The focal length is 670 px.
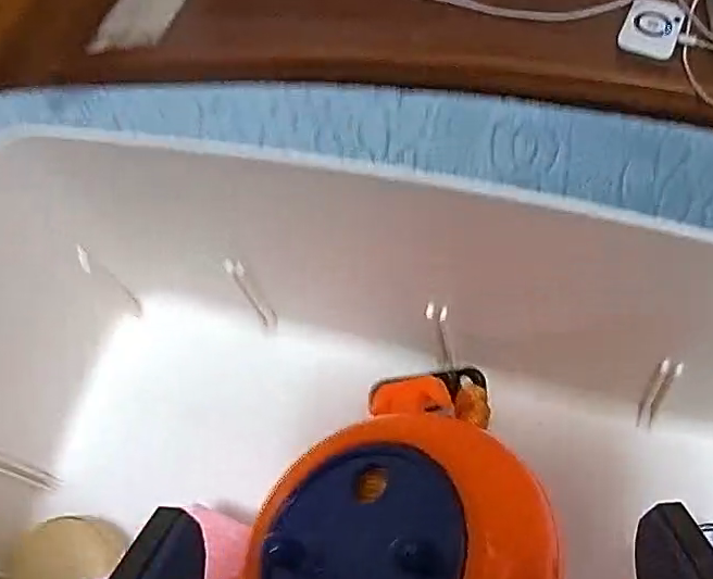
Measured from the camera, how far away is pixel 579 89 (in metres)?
0.622

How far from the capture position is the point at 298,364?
0.673ft

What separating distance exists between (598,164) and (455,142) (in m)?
0.051

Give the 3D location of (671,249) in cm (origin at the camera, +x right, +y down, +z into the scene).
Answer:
(5.5, -0.8, 10.9)

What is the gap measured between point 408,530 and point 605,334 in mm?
62

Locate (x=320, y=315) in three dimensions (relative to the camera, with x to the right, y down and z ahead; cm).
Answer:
(-1.1, 0.8, 19.4)

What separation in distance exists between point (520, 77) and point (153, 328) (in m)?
0.529

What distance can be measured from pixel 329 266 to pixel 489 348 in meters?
0.047

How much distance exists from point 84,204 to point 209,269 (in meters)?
0.042

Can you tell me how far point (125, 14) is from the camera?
86.0 cm

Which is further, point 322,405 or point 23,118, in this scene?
point 23,118

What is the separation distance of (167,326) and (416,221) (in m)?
0.120

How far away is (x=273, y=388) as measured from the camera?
8.01 inches

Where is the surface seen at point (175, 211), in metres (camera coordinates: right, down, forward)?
(-0.046, -0.020, 0.167)

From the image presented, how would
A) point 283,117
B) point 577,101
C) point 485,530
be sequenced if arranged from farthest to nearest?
point 577,101 > point 283,117 > point 485,530

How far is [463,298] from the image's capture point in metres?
0.155

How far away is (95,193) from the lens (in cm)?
17.4

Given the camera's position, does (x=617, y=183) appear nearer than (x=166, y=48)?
Yes

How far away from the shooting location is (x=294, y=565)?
0.454 feet

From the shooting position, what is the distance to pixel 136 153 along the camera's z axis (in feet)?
0.487

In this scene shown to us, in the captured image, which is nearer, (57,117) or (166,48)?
(57,117)

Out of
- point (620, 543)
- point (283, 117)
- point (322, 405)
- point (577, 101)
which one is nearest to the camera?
point (620, 543)

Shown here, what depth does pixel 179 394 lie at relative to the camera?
0.690 ft
